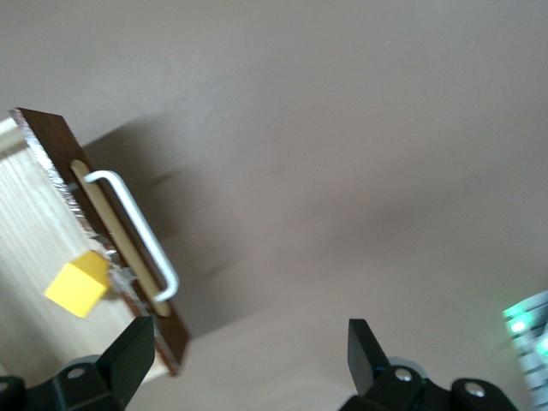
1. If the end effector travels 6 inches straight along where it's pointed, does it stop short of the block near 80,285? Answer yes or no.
yes
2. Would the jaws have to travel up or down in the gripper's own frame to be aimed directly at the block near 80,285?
down
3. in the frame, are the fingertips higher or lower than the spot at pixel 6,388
higher
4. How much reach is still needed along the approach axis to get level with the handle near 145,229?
around 0.218 meters
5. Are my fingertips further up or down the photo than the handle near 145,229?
down
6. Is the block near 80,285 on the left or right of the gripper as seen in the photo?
left
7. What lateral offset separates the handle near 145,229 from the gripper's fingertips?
left by 0.137 meters
